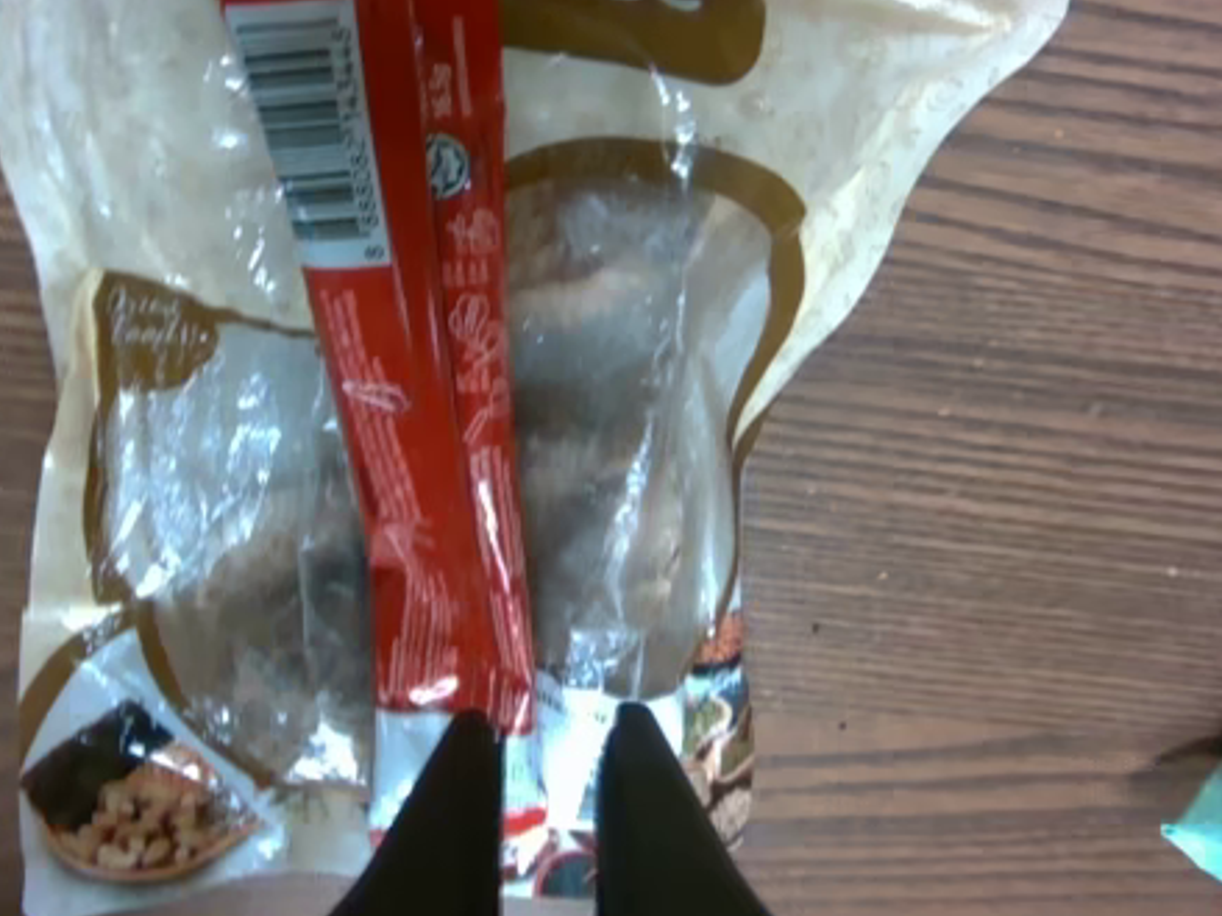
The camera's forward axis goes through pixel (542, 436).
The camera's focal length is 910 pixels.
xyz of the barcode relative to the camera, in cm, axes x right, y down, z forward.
[-3.0, -4.9, 10.9]
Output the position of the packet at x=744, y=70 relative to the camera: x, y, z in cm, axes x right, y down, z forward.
[2.6, -4.7, 11.6]
